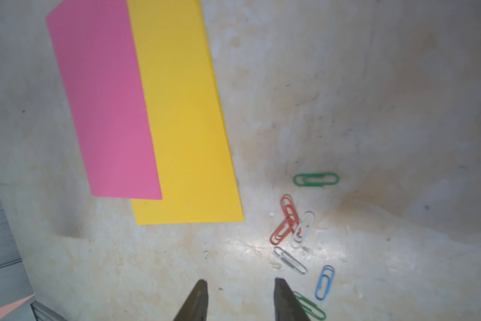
Along where the gripper points, the separation between its tips and the green paperclip at (305,176) is 4.9 centimeters.
For alignment with the magenta sheet at (89,25), the direction of travel is left.
You point straight at the green paperclip at (305,176) after moving 4.1 centimeters to the right and 3.3 centimeters up.
Relative to the gripper, the blue paperclip at (327,267) is on the right.
Measured in the wrist cam image, the magenta sheet at (89,25)'s vertical distance from the end effector's aim line is 13.1 centimeters up.
The approach depth from the fingertips to the magenta sheet at (89,25) is about 16.9 centimeters.
